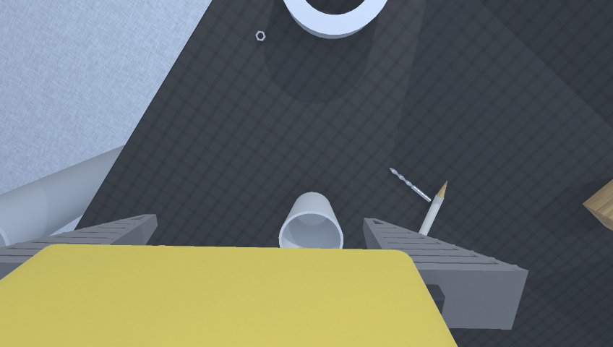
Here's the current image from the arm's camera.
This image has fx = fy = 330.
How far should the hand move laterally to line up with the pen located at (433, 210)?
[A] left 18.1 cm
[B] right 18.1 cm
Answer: B
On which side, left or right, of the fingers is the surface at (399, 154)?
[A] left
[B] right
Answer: B
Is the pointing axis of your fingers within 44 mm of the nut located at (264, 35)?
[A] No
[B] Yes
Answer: A
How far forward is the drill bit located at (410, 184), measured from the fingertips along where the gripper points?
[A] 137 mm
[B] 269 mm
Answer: B
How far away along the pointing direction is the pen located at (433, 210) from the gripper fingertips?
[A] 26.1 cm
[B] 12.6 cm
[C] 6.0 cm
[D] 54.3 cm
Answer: A
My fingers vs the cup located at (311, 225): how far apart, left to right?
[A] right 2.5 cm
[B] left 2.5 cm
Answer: A
